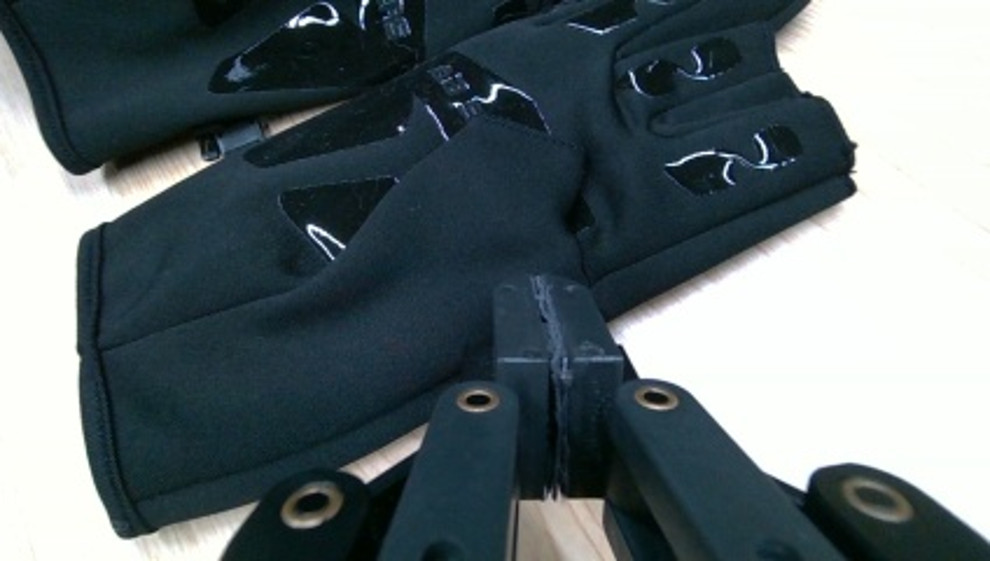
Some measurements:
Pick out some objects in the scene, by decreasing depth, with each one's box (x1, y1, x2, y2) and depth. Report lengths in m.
1. black glove: [0, 0, 549, 173]; 0.154 m
2. black glove: [79, 0, 852, 535]; 0.119 m

